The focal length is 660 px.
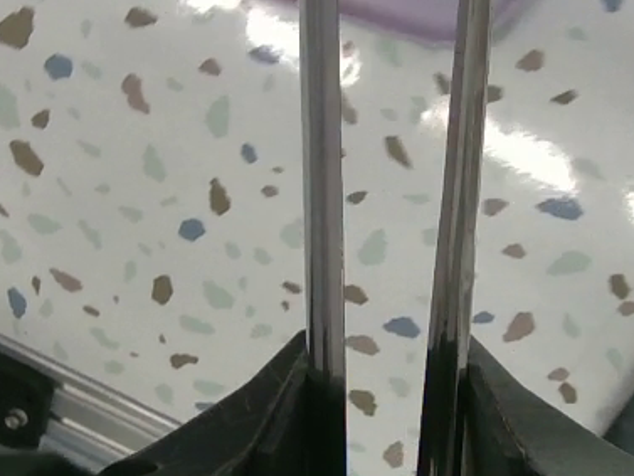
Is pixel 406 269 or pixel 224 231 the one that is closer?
pixel 406 269

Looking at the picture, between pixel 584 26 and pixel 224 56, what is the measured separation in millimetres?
156

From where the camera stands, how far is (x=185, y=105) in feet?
1.068

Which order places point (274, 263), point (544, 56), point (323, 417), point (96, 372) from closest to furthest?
point (323, 417) → point (544, 56) → point (274, 263) → point (96, 372)

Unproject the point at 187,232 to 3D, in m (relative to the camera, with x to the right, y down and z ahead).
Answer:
(-0.067, -0.002, 0.357)

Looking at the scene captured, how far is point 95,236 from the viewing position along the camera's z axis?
37.7cm

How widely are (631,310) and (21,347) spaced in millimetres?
362

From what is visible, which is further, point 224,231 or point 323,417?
point 224,231

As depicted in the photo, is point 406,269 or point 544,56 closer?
point 544,56

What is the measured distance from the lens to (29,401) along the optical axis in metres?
0.435

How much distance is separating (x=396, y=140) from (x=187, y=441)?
0.231 metres

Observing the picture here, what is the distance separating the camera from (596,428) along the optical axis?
1.081ft

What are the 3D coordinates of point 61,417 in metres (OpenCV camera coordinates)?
(-0.168, 0.120, 0.453)

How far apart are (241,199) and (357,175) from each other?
0.063 meters

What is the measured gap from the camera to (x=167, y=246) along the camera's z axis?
36.5 centimetres

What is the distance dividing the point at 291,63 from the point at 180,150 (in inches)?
2.95

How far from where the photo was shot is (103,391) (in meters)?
0.426

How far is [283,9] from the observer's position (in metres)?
0.291

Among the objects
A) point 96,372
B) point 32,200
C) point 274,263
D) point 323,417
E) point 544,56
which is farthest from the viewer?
point 96,372

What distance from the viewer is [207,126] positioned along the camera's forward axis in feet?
1.072

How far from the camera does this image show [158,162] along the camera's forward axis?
343 millimetres

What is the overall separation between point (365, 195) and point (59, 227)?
0.177m

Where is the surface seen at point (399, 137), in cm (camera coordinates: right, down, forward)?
(3.8, -4.5, 29.8)
